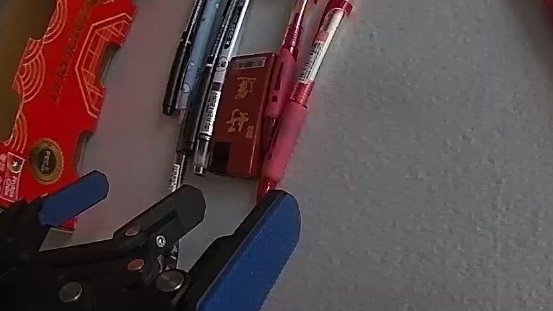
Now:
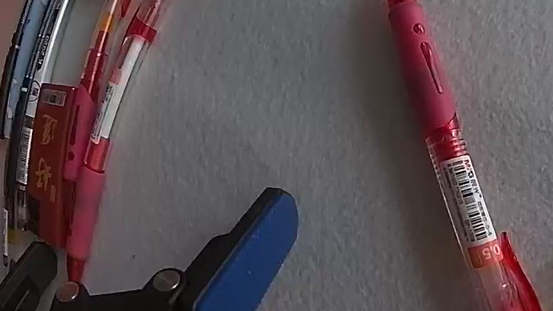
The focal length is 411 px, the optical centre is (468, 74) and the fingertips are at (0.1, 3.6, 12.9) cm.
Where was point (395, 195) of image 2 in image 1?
[550, 79]
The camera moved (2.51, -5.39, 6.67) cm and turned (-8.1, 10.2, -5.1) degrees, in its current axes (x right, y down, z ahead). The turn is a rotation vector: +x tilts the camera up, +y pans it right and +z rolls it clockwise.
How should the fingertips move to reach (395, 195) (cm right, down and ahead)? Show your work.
Same point in image 1: (550, 79)
Lens distortion: small
Without the rotation = (550, 79) rotated by (8.1, -10.2, 5.1) degrees = (478, 25)
Shift in y = 25 - 195 = -170 px
Pixels from centre = 25 - 74 = -49 px
Depth = (focal length × move down - pixels from centre × move ahead) / shift = (411 × (-5.39) - (-49) × 6.67) / (-170) = (-2215.29 - (-326.83)) / (-170) = -1888.46 / (-170) = 11.1 cm
Right of the camera ≈ -2.1 cm
Down from the camera ≈ 3.4 cm
From the fingertips = (right, down, depth) - fingertips = (-2.1, 3.4, 11.1) - (0.1, 3.6, 12.9) = (-2.2, -0.2, -1.8) cm
Would closing now pinch that exact spot? maybe
